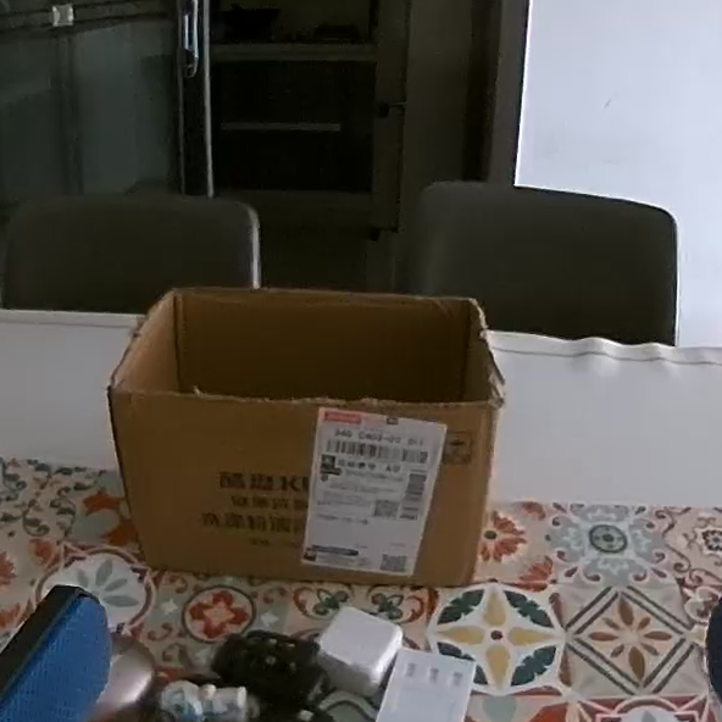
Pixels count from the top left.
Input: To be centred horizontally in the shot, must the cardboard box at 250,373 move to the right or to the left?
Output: right
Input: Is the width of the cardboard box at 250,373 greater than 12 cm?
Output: yes
